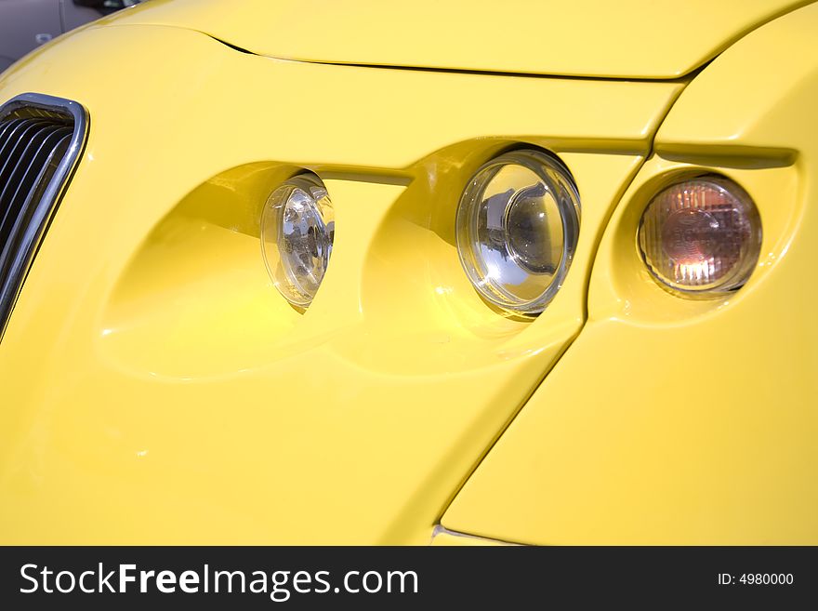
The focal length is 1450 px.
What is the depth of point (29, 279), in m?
1.345
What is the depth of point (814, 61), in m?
0.999
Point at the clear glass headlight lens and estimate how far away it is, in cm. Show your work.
Location: (518, 229)
Endpoints: (512, 311), (525, 151)
Apparent span = √((525 − 512)² + (311 − 151)²) = 161 px
Physical span ≈ 12.6 cm
Depth = focal length × physical span / apparent span = 1450 × 12.6 / 161 = 113.5 cm
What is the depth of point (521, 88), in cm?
111.4
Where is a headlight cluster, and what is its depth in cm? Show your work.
Location: (533, 235)
Endpoints: (261, 235), (759, 232)
Apparent span = √((759 − 261)² + (235 − 232)²) = 498 px
Physical span ≈ 38.7 cm
Depth = focal length × physical span / apparent span = 1450 × 38.7 / 498 = 112.7 cm
